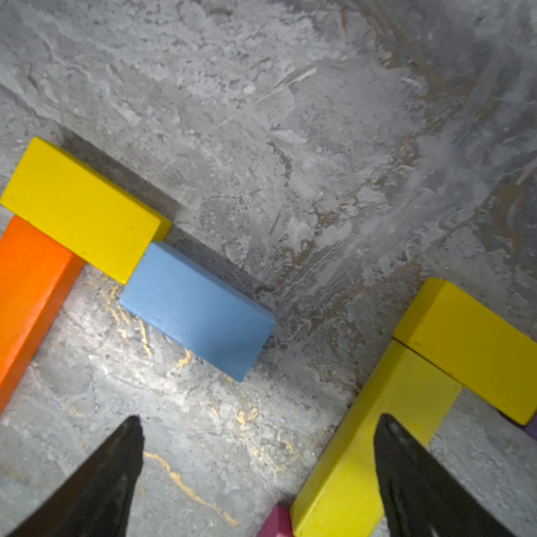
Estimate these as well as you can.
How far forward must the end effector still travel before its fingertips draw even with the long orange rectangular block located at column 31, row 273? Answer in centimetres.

4.6 centimetres

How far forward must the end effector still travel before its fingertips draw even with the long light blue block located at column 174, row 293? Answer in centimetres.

4.2 centimetres

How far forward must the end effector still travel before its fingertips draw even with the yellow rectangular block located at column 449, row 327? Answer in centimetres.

3.7 centimetres

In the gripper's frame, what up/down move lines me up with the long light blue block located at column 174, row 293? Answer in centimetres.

up: 2.3 centimetres

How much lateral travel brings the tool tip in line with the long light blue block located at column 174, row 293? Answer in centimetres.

left: 3.6 centimetres

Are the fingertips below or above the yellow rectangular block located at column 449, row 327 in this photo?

below

